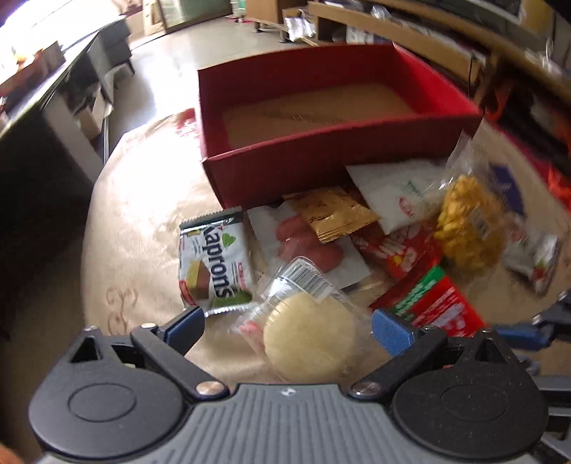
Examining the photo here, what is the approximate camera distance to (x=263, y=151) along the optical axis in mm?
164

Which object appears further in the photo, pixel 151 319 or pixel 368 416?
pixel 151 319

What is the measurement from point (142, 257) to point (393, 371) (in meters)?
0.216

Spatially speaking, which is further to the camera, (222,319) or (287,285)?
(222,319)

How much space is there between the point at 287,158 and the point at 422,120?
11.5 centimetres

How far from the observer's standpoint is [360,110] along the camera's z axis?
10.91 inches

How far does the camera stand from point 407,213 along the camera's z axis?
0.177 metres

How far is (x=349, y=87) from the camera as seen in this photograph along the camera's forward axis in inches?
11.83

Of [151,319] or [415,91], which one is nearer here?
[151,319]

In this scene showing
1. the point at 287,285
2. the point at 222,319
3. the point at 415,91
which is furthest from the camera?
the point at 415,91

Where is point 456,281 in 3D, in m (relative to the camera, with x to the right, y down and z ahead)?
(0.138, 0.028, 0.183)

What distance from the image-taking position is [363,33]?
2.200 feet

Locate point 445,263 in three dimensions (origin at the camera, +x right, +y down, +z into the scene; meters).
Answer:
(0.130, 0.013, 0.191)

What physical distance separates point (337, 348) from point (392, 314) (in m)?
0.034

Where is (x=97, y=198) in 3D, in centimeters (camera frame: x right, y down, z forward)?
(-22.4, -5.8, 24.9)

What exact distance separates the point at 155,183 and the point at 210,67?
147 millimetres

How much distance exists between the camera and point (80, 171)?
0.321 meters

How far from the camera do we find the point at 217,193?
0.190m

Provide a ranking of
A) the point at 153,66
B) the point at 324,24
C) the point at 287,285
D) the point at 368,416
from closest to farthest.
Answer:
the point at 368,416, the point at 287,285, the point at 324,24, the point at 153,66

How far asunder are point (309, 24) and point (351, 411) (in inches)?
47.84

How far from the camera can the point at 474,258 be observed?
166mm

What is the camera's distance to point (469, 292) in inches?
7.02

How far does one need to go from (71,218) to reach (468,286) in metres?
0.586
